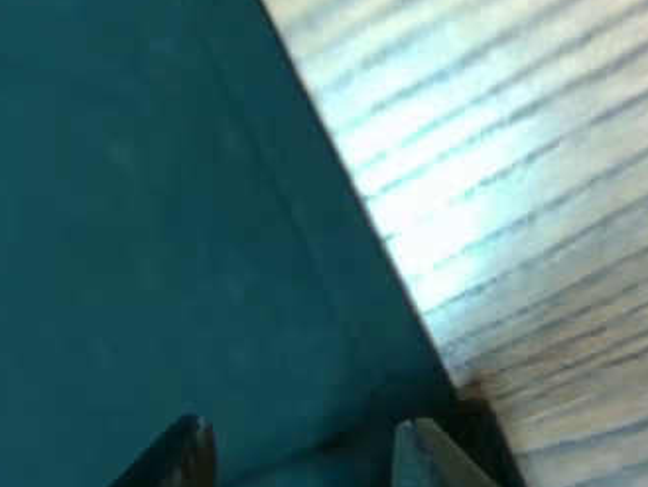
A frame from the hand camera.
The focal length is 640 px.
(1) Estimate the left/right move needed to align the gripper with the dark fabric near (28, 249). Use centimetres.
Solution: left by 8.1 centimetres
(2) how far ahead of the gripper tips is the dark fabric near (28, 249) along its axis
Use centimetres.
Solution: 9.4 centimetres
